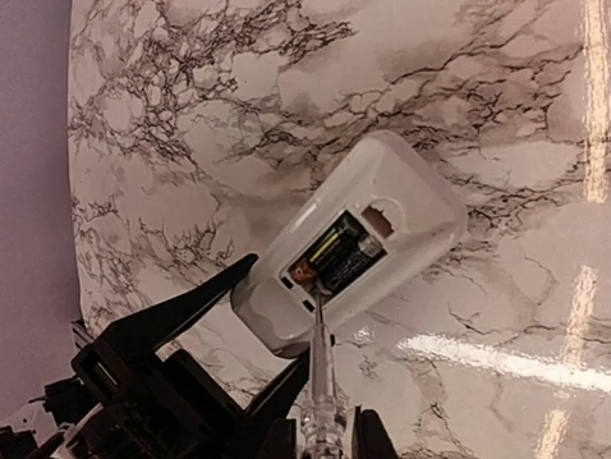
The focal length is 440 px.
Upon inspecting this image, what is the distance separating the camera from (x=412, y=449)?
29.5cm

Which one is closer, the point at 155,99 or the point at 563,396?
the point at 563,396

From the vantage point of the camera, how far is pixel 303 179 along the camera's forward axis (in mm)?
324

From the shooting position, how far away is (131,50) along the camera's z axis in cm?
46.9

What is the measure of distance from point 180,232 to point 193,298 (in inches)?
10.01

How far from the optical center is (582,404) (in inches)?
8.32

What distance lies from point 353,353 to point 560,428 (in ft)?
0.52

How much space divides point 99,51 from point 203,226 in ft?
1.07

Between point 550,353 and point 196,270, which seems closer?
point 550,353

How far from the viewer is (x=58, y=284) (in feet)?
2.31

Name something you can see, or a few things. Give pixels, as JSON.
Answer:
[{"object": "clear-handled screwdriver", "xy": [321, 407]}]

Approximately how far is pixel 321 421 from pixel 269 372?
300 millimetres

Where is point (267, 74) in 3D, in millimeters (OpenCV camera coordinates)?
(-30, -121, 332)

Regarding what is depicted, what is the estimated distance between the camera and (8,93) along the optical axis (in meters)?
0.60

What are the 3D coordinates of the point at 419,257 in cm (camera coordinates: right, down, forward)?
(4.0, 1.0, 15.0)

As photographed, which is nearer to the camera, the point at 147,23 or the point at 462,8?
the point at 462,8

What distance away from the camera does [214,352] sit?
0.43m

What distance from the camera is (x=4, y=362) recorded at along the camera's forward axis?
2.074 ft
